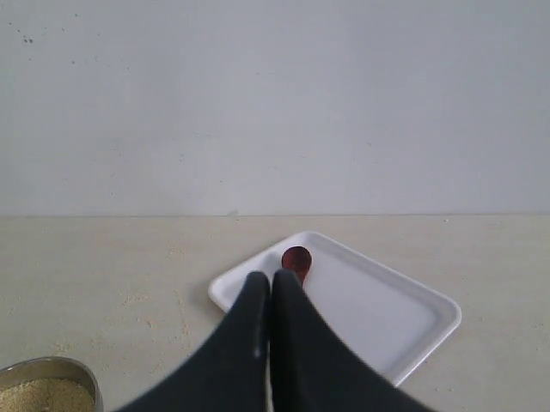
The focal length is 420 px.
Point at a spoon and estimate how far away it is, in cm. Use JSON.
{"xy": [296, 257], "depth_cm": 58.2}
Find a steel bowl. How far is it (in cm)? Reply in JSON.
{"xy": [50, 366], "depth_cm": 39.6}
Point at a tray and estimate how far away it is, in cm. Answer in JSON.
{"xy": [392, 319], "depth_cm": 48.3}
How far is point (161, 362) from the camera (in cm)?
46.3
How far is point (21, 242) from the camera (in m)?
0.736
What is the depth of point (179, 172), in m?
0.718
